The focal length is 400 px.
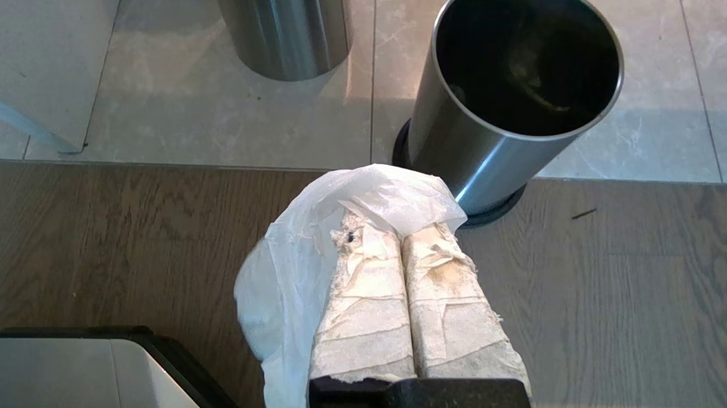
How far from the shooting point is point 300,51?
2.330 ft

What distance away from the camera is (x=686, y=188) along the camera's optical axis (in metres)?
0.733

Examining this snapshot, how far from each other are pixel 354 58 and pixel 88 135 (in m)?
0.519

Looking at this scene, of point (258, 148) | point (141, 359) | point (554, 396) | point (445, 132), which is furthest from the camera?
point (258, 148)

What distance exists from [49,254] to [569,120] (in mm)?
836

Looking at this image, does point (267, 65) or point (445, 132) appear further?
point (267, 65)

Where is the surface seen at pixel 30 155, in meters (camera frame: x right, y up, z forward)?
(-0.611, 0.089, 0.729)

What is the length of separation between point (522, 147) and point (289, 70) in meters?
0.483

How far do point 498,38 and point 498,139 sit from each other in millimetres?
198

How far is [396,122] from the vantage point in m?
0.759

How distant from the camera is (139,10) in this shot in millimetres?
826

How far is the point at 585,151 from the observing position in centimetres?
74.6

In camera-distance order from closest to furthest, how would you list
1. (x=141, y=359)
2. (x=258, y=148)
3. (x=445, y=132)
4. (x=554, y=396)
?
(x=141, y=359) < (x=445, y=132) < (x=554, y=396) < (x=258, y=148)

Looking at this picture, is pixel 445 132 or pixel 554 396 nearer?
pixel 445 132

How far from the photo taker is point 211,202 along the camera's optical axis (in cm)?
70.8

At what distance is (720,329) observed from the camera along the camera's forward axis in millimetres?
667

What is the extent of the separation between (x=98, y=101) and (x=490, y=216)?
0.754 meters

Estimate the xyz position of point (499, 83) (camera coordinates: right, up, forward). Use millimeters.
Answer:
(195, 172, 582)

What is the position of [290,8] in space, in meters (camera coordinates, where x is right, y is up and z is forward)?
(-0.112, 0.299, 0.619)

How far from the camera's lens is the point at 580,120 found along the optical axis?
481 millimetres

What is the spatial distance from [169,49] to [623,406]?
1.018 metres

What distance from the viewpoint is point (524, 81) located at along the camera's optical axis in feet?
1.839
